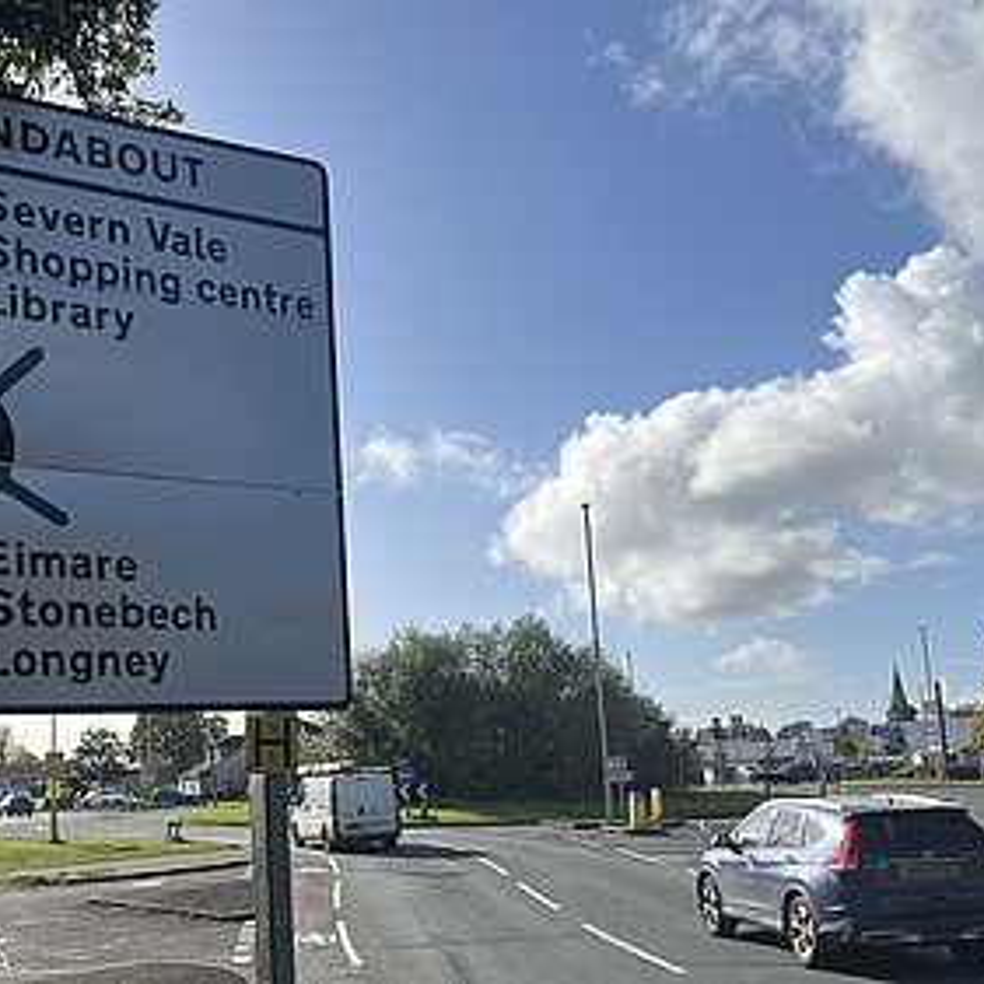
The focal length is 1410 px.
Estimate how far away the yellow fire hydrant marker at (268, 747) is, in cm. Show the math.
Edges: (271, 711), (271, 775)
Physical span across the line of sight ≈ 14.1 cm
Apparent span = 775 - 711 = 64 px
Distance from the camera = focal length · physical span / apparent span = 1410 · 14.1 / 64 = 310.6 cm
